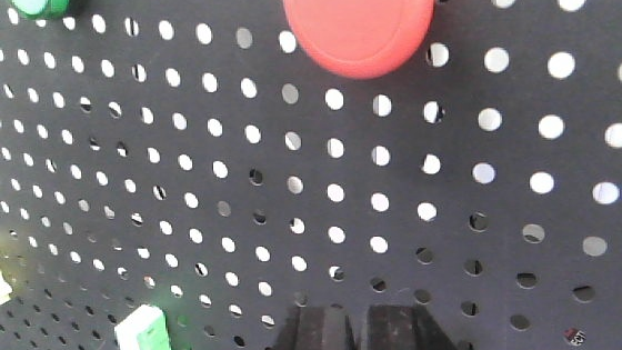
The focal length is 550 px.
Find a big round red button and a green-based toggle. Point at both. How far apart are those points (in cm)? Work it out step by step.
Big round red button: at (358, 6), depth ≈ 14.3 cm
Green-based toggle: at (147, 349), depth ≈ 25.1 cm
Gap in the image plane ≈ 15.2 cm
Depth gap = 25.1 - 14.3 = 10.8 cm
Total distance = √(gap in the image plane² + depth gap²) = √(15.2² + 10.8²) = 18.6 cm
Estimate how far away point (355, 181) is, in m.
0.190
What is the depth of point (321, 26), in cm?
15.0
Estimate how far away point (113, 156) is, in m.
0.238
